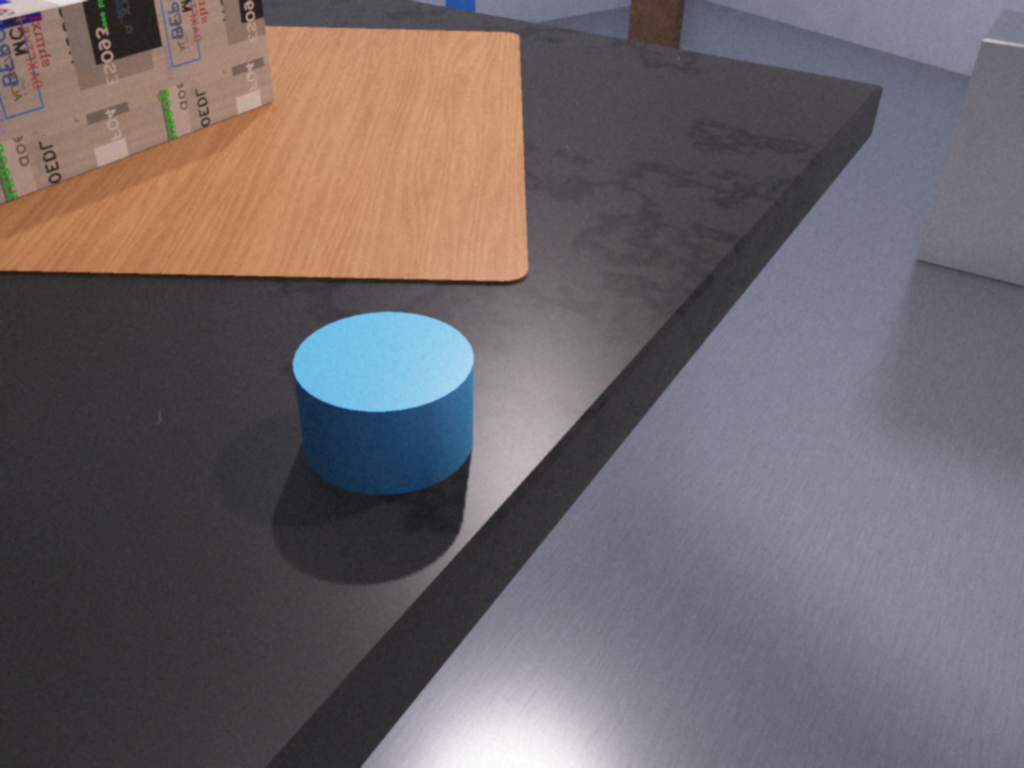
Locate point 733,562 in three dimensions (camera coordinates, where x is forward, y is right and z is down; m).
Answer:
(1.222, 0.285, 0.230)

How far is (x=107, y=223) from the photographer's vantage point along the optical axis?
1.100ft

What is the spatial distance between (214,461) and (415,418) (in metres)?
0.06

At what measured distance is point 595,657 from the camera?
1092 millimetres

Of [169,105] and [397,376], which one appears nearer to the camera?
[397,376]

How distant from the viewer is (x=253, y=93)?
43.0 cm

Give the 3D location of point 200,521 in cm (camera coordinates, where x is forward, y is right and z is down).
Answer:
(21.6, -7.1, 3.1)

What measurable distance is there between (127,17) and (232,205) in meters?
0.09

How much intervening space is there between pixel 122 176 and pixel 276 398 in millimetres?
167

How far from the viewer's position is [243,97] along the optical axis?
42.6cm

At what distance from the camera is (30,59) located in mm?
336

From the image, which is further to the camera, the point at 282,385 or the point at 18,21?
the point at 18,21

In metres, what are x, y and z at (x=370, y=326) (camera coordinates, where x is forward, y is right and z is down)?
(0.239, -0.036, -0.014)

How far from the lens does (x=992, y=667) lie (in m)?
1.09

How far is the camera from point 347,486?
0.23 metres

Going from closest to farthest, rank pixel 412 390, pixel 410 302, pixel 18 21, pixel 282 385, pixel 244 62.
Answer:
pixel 412 390 < pixel 282 385 < pixel 410 302 < pixel 18 21 < pixel 244 62

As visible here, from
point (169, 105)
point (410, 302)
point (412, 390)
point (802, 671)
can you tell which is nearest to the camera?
point (412, 390)

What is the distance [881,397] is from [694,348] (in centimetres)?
132.0

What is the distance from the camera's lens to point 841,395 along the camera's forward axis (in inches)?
60.37

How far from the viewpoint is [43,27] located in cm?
33.6

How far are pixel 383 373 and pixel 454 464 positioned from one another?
2.8 centimetres

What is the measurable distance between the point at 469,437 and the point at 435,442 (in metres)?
0.01

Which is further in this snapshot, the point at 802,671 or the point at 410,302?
the point at 802,671
